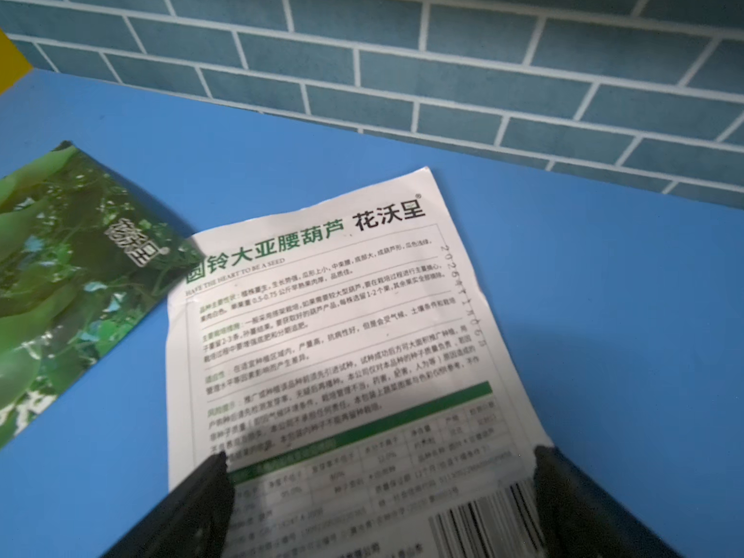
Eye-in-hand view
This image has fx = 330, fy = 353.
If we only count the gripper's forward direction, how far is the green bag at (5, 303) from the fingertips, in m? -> 0.041 m
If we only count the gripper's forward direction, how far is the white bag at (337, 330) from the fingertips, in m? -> 0.038 m
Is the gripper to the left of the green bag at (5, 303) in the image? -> No
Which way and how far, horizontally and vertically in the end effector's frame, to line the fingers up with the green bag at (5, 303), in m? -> Left by 0.138 m / up by 0.026 m
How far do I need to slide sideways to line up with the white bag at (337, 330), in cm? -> Left by 1.4 cm
